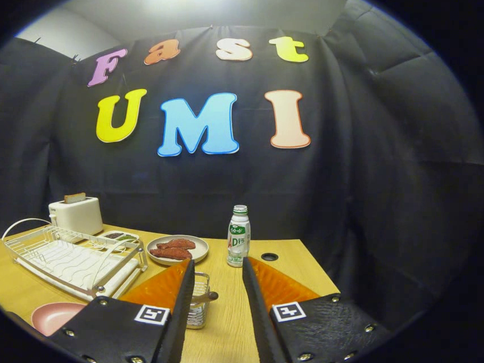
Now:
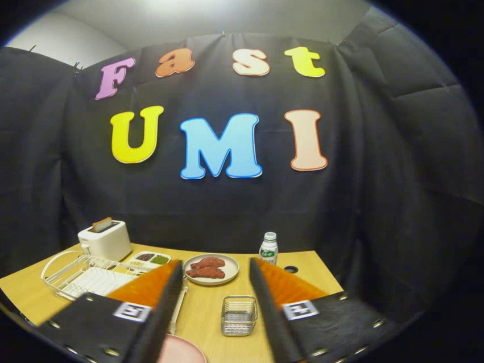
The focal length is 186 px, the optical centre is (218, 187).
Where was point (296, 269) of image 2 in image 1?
[276, 257]
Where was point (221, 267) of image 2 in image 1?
[190, 249]
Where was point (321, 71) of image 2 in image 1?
[304, 57]
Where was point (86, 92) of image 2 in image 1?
[80, 81]
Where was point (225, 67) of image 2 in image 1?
[209, 54]
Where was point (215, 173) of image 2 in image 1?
[191, 149]
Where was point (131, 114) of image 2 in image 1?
[117, 97]
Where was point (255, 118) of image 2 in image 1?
[233, 97]
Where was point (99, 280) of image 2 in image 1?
[62, 251]
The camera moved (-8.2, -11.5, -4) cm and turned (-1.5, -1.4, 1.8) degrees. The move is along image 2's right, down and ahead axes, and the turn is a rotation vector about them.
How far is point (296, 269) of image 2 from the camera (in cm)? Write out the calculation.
In image 1: (276, 257)
Lens distortion: too large to triangulate
Estimated depth ≈ 55.6 cm
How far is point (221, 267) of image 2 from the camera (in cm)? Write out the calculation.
In image 1: (190, 249)
Lens distortion: too large to triangulate
Estimated depth ≈ 60.8 cm
